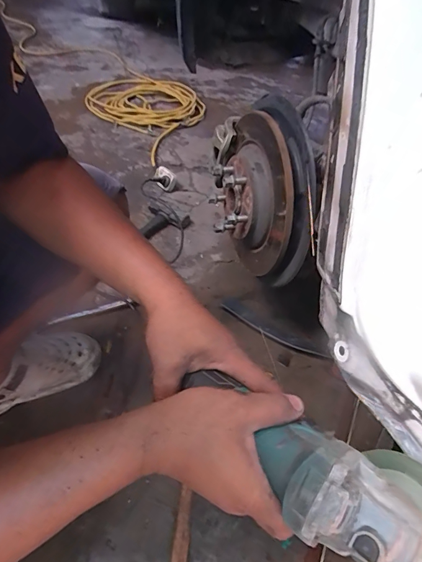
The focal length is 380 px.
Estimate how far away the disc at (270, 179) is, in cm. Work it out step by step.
Opposite edges: (276, 94), (263, 282)
Physical size ≈ 34.8 cm
Size in the image = sqrt((276 - 263)^2 + (282 - 94)^2) = 188 px
Depth = focal length * physical size / size in the image = 380 * 34.8 / 188 = 70.3 cm
